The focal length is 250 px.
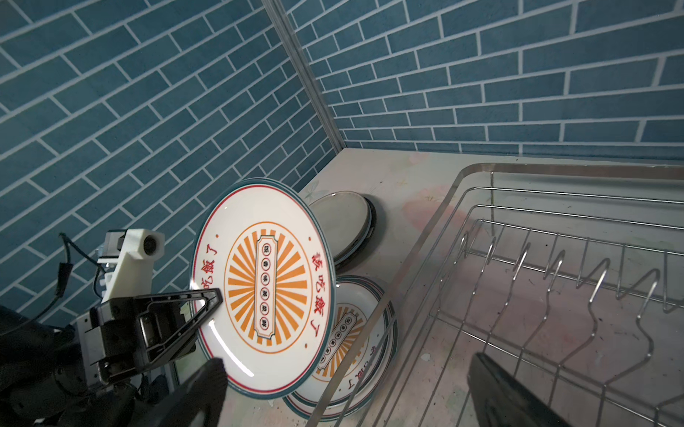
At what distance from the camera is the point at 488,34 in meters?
0.432

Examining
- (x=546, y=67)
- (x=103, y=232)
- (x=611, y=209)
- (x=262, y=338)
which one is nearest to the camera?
(x=262, y=338)

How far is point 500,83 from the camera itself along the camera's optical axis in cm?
46.4

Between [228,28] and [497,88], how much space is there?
643 mm

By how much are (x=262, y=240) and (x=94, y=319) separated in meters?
0.146

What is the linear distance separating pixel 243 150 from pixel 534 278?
0.716 meters

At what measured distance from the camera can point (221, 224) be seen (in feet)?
0.785

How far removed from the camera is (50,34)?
474 mm

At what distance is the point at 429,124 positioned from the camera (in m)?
0.624

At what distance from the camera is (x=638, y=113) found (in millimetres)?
368

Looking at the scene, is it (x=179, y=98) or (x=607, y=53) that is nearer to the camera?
(x=607, y=53)

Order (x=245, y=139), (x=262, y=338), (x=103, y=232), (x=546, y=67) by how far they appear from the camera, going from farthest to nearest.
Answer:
1. (x=245, y=139)
2. (x=103, y=232)
3. (x=546, y=67)
4. (x=262, y=338)

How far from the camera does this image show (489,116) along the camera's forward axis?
515 mm

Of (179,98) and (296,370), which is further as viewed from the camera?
(179,98)

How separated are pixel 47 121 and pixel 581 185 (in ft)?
3.115

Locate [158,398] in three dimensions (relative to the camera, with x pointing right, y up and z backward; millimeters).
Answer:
(-334, -314, -437)

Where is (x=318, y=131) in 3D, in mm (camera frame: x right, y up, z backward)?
(-82, 262, -875)

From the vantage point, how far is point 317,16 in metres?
0.645

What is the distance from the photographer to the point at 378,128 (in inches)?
29.60

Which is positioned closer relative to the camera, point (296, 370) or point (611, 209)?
point (296, 370)

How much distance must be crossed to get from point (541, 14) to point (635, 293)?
37.0cm

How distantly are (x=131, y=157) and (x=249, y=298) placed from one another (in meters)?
0.554

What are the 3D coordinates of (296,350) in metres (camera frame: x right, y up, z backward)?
(-0.037, -0.106, -0.199)
